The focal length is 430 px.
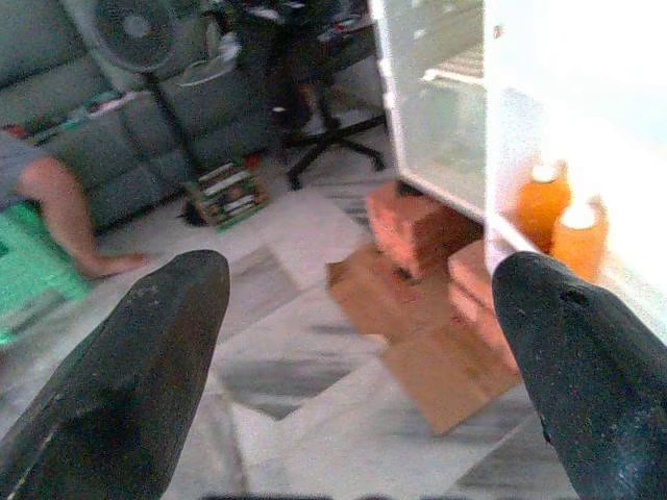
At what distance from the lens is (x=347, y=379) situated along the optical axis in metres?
0.97

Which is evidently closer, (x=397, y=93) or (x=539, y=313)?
(x=539, y=313)

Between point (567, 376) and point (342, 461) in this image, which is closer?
point (567, 376)

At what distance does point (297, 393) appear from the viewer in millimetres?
976

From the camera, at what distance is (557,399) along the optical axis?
0.07 m

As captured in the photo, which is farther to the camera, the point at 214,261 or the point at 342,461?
the point at 342,461

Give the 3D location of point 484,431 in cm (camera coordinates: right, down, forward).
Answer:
(28.8, 35.1, 82.3)

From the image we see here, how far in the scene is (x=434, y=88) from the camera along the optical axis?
995mm

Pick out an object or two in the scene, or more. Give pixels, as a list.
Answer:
- fan (130, 25)

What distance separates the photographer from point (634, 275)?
0.51 meters

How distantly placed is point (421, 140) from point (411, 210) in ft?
0.59

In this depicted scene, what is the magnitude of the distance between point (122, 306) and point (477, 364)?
93.8cm

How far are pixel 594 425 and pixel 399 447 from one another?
85.8cm

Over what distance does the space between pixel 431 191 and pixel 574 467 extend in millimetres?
985

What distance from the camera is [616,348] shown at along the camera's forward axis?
0.205 ft

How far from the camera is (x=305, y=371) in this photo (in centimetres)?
101.2

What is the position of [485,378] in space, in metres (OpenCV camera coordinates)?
(0.313, 0.267, 0.888)

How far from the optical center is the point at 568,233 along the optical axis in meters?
0.54
